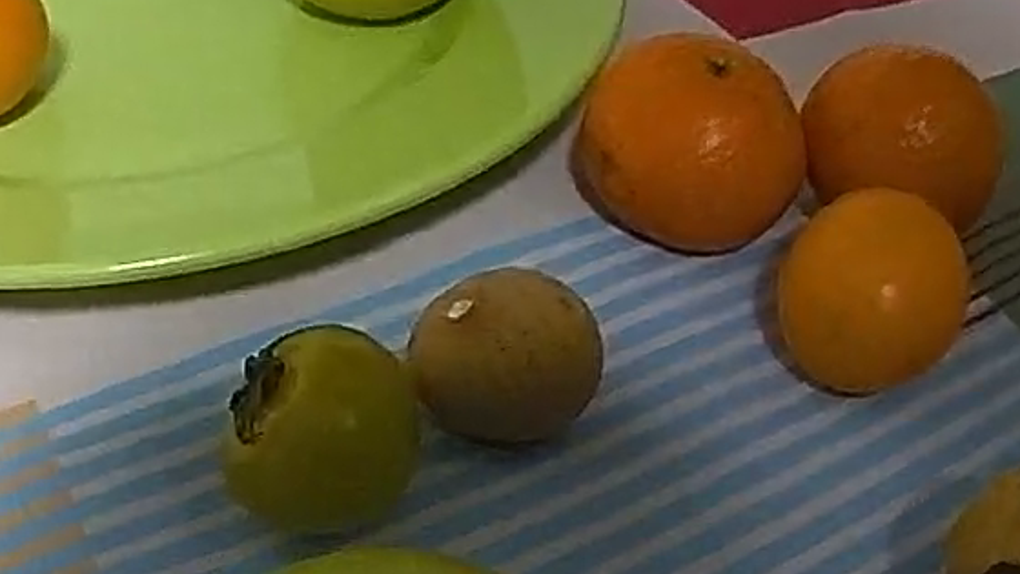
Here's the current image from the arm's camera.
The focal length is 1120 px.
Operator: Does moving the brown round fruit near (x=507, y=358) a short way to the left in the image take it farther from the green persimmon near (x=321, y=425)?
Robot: No.
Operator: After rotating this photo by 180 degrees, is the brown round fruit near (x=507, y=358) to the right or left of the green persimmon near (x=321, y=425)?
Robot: Left.
